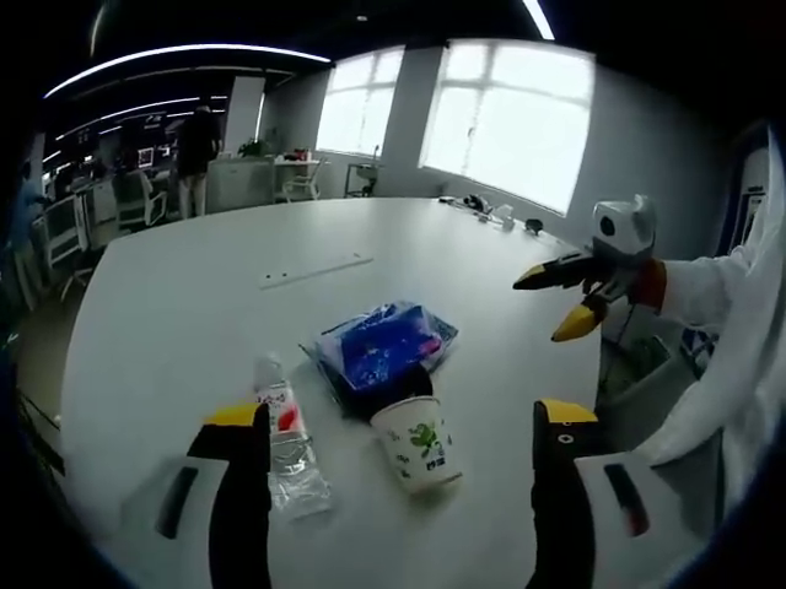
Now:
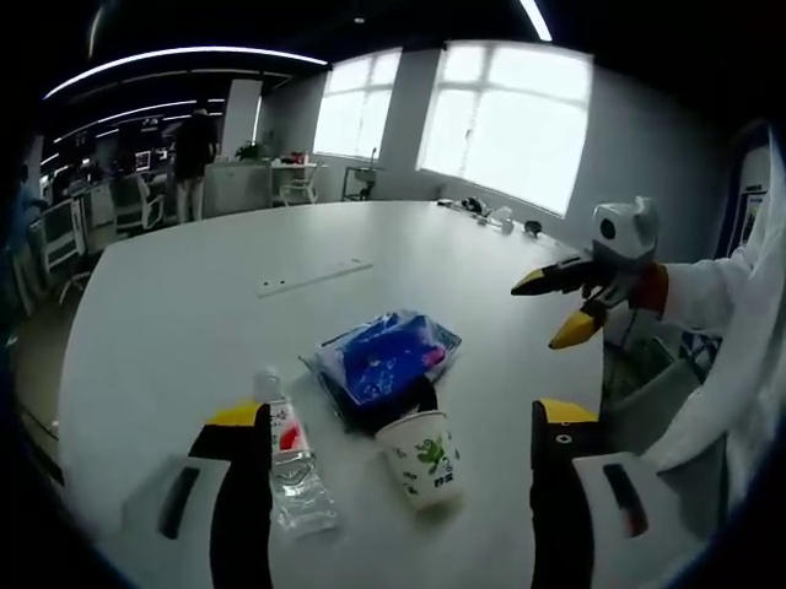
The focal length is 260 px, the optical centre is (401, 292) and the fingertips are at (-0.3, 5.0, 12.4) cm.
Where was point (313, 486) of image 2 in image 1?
[309, 467]
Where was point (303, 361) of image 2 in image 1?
[304, 349]
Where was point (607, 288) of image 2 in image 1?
[607, 284]
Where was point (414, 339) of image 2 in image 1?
[411, 328]
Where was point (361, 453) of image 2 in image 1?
[357, 439]
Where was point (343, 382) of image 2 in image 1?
[341, 368]
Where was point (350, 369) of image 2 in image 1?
[348, 356]
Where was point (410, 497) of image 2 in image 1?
[403, 481]
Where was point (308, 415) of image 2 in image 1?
[307, 400]
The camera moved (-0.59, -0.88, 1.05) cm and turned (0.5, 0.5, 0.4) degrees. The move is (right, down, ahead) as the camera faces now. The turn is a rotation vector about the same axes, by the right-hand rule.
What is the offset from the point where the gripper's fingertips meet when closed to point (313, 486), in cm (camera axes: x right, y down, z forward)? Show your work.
In image 1: (309, 467)
Lens distortion: too large to triangulate
Estimated depth ≈ 16.8 cm
Right of the camera ≈ -7.6 cm
Down from the camera ≈ 16.8 cm
Offset = (right, down, depth) - fingertips = (-7.6, 16.8, 16.8) - (-0.3, 5.0, 12.4) = (-7.3, 11.8, 4.4) cm
Between the fingers? no
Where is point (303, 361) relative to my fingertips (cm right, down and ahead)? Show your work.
In image 1: (304, 349)
Lens distortion: small
Corrected for the turn = (304, 349) rotated by (-0.5, -0.5, -0.4) degrees = (302, 352)
Disparity in y = 352 - 361 = -9 px, too small to triangulate
Estimated depth ≈ 27.9 cm
Right of the camera ≈ -11.4 cm
Down from the camera ≈ 8.0 cm
Offset = (right, down, depth) - fingertips = (-11.4, 8.0, 27.9) - (-0.3, 5.0, 12.4) = (-11.1, 3.0, 15.5) cm
Between the fingers? no
